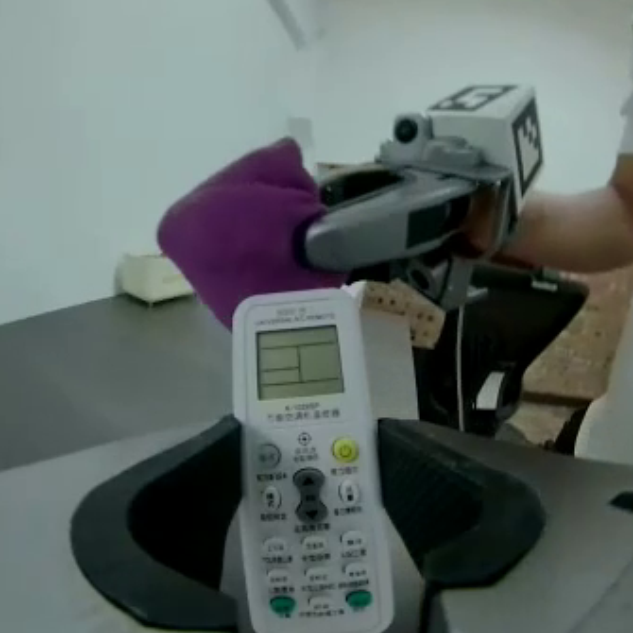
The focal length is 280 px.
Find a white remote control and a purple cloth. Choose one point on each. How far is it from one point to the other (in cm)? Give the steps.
White remote control: at (312, 522), depth ≈ 7.5 cm
Purple cloth: at (229, 237), depth ≈ 11.2 cm
Difference across the image ≈ 10.0 cm
Depth difference = 11.2 − 7.5 = 3.7 cm
Total distance = √(difference across the image² + depth difference²) = √(10.0² + 3.7²) = 10.7 cm
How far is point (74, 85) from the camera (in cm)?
46.4
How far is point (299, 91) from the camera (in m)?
1.57
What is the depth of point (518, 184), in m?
0.14
